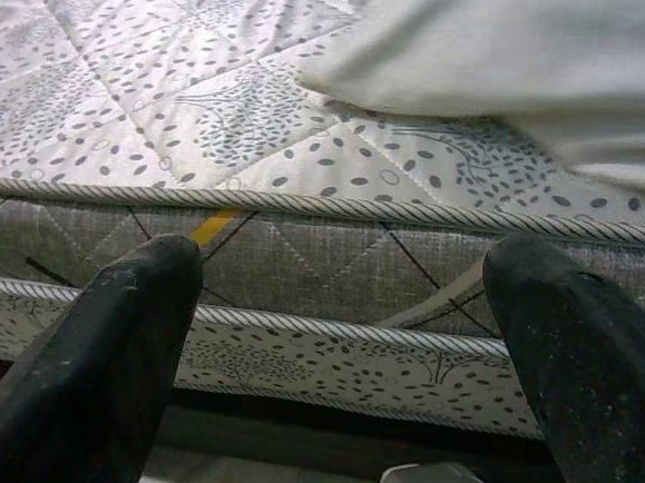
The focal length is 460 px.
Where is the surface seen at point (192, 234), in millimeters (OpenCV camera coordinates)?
(-70, -4, 241)

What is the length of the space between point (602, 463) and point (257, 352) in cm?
25.4

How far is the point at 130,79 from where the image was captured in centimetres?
32.1

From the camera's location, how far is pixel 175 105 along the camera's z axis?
0.969 ft

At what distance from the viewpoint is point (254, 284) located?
24.8 cm

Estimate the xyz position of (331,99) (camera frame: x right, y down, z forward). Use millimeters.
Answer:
(5, -90, 285)

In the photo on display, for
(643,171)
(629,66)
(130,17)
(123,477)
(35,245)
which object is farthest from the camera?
(130,17)

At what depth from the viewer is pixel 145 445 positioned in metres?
0.074

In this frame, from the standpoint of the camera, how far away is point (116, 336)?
0.063 meters

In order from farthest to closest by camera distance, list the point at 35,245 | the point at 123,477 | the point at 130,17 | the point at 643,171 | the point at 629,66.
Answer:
the point at 130,17
the point at 35,245
the point at 643,171
the point at 629,66
the point at 123,477

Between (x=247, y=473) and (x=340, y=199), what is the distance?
43.5cm

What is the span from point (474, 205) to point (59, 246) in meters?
0.231

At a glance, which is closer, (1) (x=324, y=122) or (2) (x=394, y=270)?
(2) (x=394, y=270)

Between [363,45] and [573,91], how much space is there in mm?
127

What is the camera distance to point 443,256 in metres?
0.222

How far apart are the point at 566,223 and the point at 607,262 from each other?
2.5 centimetres

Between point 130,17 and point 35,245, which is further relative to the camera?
point 130,17

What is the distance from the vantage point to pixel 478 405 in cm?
31.0

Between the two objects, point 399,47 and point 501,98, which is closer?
point 501,98

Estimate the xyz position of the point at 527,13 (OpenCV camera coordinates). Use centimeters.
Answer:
(9.2, -10.3, 20.2)

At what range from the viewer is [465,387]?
0.288m

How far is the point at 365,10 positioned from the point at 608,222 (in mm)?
256

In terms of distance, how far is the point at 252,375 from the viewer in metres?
0.337
